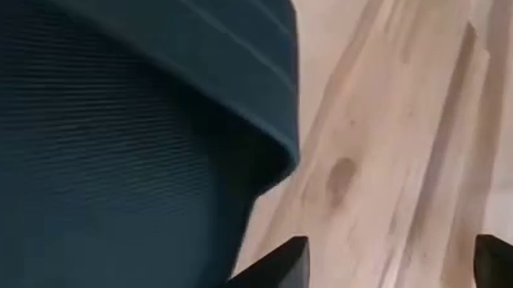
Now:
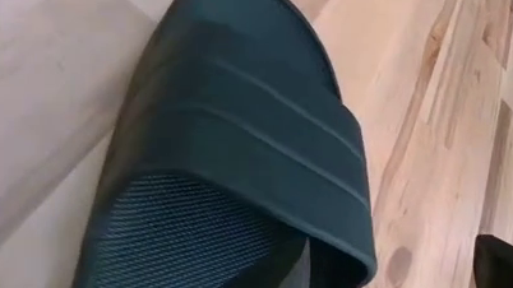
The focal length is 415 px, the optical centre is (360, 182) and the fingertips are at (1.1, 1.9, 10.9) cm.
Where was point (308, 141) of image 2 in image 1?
[223, 3]
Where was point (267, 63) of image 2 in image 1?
out of view
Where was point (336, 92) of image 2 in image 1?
out of view
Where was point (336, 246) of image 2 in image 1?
[257, 125]
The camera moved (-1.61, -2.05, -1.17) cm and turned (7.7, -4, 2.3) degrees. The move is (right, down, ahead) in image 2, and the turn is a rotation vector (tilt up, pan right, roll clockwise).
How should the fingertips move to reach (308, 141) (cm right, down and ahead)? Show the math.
Match in image 1: (223, 3)
Lens distortion: small
With the camera's turn undone = (223, 3) rotated by (-7.7, 4, -2.3) degrees = (254, 73)
Shift in y = 73 − 141 = -68 px
Pixels from centre = 73 − 182 = -109 px
Depth = (focal length × move down − pixels from centre × move ahead) ÷ shift = (415 × (-2.05) − (-109) × (-1.17)) ÷ (-68) = (-850.75 − 127.53) ÷ (-68) = -978.28 ÷ (-68) = 14.4 cm
Right of the camera = (x − centre x) × depth ÷ focal length = (308 − 360) × 14.4 ÷ 415 = -1.8 cm
Down from the camera = (y − centre y) × depth ÷ focal length = (141 − 182) × 14.4 ÷ 415 = -1.4 cm
Offset = (right, down, depth) − fingertips = (-1.8, -1.4, 14.4) − (1.1, 1.9, 10.9) = (-2.9, -3.3, 3.5) cm
Would closing now pinch that exact spot? no
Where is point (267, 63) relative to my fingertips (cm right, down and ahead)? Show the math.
Match in image 1: out of view, so can't triangulate
Depth by eye ≈ 14.6 cm
Right of the camera = (x − centre x) × depth ÷ focal length = (267 − 360) × 14.6 ÷ 415 = -3.3 cm
Down from the camera = (y − centre y) × depth ÷ focal length = (63 − 182) × 14.6 ÷ 415 = -4.2 cm
Offset = (right, down, depth) − fingertips = (-3.3, -4.2, 14.6) − (1.1, 1.9, 10.9) = (-4.4, -6.1, 3.7) cm
Would closing now pinch that exact spot? no
